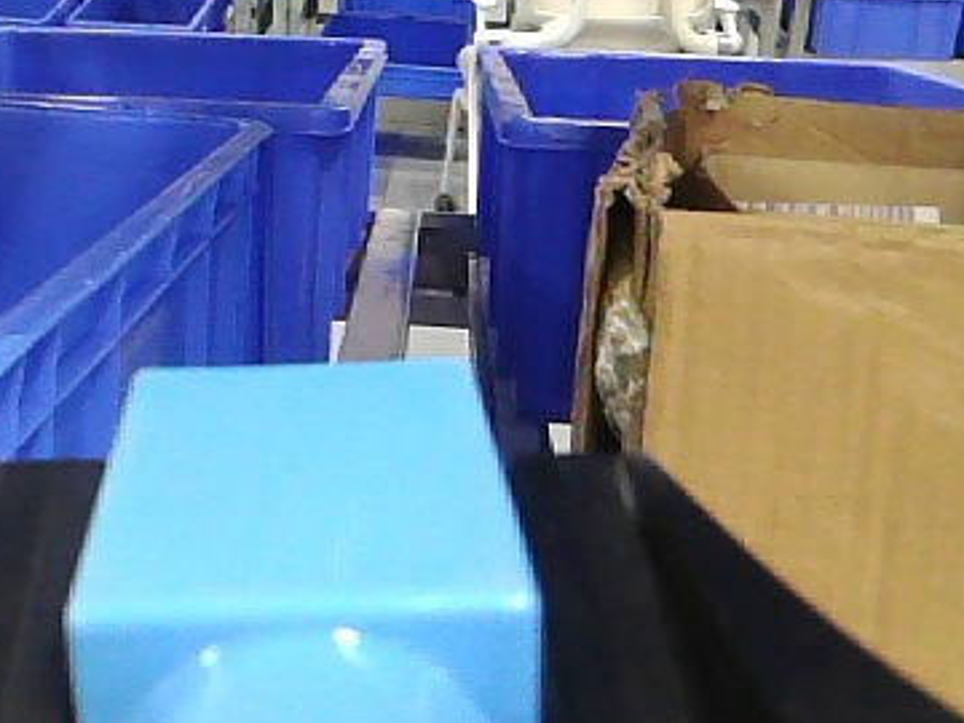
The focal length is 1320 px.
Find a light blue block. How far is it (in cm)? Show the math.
Position in the image: (306, 614)
Opposite edges: (68, 621), (539, 621)
Span in pixels = 539 − 68 = 471 px
Real span ≈ 2.9 cm
Distance = focal length × real span ÷ span in pixels = 1320 × 2.9 ÷ 471 = 8.1 cm
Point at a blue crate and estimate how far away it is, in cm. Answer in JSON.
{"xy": [322, 183], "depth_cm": 71.8}
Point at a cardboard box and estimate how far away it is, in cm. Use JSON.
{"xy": [906, 400], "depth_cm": 36.9}
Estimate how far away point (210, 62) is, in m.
1.097
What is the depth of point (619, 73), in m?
1.029
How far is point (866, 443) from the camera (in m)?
0.373
